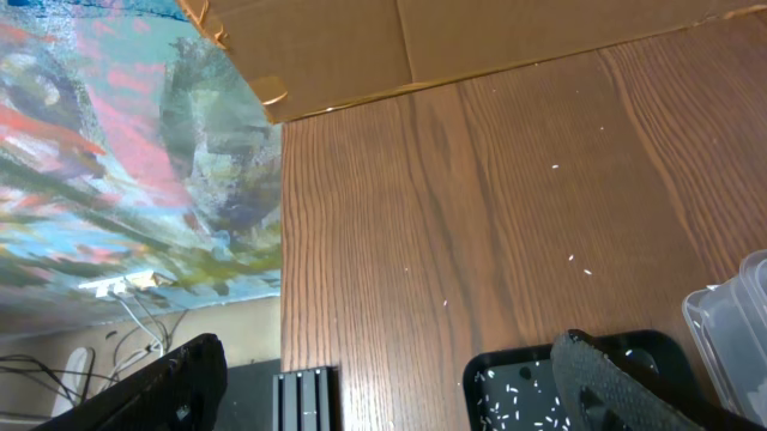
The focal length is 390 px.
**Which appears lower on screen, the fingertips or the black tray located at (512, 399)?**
the black tray located at (512, 399)

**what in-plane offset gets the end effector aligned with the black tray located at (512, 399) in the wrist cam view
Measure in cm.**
12.0 cm to the right / 24.5 cm down

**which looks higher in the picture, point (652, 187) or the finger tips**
point (652, 187)

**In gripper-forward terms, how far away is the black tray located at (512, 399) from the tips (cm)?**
18.2 cm

